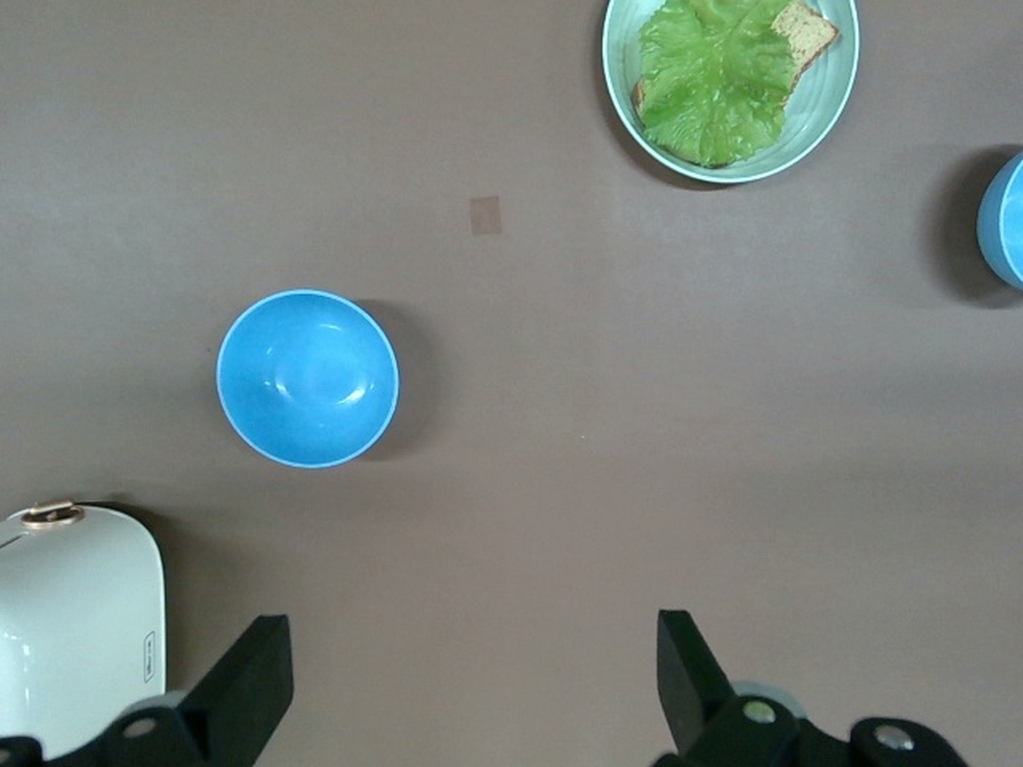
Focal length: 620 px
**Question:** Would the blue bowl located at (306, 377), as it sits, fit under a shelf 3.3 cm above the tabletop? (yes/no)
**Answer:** no

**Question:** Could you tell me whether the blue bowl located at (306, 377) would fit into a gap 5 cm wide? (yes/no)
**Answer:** no

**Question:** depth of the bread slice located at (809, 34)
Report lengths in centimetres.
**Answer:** 47.0 cm

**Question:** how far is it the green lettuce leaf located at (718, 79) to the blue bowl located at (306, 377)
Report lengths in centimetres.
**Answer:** 39.7 cm

